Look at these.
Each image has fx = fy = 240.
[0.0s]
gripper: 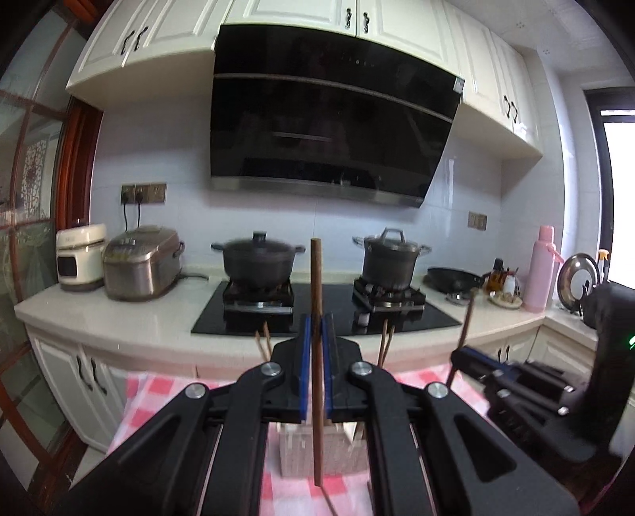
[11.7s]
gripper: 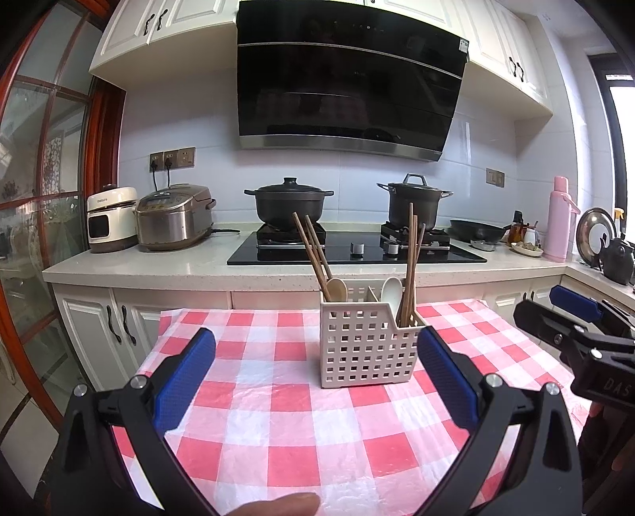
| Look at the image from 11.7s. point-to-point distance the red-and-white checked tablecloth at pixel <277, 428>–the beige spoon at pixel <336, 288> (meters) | 0.201 |
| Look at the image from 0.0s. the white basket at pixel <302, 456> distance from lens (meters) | 0.254 |
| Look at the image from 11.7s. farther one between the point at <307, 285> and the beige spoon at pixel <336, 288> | point at <307, 285> |
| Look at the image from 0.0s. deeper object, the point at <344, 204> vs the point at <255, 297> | point at <344, 204> |
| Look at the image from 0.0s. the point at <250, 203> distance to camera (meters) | 0.986 |
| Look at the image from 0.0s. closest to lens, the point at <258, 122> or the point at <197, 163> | point at <258, 122> |
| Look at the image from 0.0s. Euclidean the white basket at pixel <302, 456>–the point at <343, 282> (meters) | 0.832 |
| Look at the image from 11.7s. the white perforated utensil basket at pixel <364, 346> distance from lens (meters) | 0.305 |
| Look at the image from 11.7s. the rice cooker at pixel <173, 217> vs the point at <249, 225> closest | rice cooker at pixel <173, 217> |
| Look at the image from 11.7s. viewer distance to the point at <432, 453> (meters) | 0.200 |
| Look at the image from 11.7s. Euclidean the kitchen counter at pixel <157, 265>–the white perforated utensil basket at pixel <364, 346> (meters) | 0.575 |
